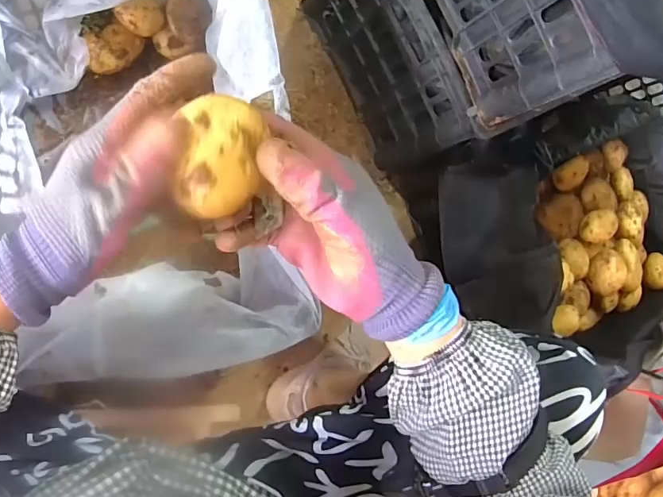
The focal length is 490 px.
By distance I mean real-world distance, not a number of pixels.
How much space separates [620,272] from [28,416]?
2.862 feet

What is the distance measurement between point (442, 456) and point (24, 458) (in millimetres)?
345

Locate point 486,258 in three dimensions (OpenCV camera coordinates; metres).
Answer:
(0.204, 0.014, 0.617)

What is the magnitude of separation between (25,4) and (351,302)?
2.020 ft

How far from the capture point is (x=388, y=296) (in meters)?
0.279

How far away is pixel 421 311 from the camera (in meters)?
0.287

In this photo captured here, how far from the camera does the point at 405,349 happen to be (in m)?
0.301

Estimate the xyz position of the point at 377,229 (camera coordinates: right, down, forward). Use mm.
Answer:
(27, -10, 278)

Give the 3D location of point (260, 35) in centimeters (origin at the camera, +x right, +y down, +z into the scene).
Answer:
(-6.4, -22.2, 47.8)

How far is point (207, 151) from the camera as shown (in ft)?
0.751

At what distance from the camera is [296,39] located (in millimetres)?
817

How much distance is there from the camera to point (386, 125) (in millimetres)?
776

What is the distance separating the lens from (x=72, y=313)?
18.66 inches

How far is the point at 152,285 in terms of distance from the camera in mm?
563

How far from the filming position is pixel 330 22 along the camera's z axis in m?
0.784
